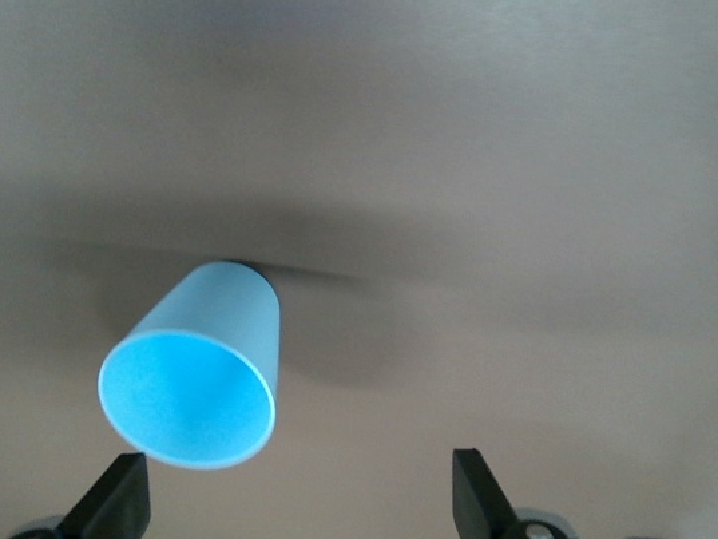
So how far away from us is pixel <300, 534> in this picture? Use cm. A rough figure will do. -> It's about 39cm away.
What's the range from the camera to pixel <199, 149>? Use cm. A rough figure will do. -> 25cm from the camera.
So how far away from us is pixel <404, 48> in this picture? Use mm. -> Looks like 226mm.
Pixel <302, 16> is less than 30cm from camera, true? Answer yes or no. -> Yes
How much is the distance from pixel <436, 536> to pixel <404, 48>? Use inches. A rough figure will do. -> Roughly 13in.
